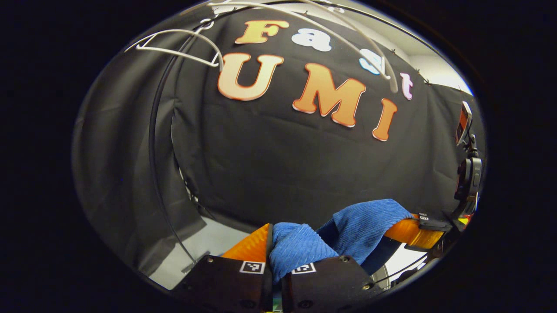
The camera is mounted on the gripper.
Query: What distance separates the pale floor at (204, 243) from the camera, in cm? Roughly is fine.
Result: 65 cm.
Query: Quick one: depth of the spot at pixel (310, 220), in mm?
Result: 873 mm.
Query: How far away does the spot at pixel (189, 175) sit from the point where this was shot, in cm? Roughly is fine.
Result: 74 cm.
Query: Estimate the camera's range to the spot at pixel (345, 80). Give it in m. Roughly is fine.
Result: 0.56 m.
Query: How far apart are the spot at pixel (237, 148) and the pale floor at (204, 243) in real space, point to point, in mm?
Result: 738 mm.
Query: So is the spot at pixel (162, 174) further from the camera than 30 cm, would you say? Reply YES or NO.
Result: YES.
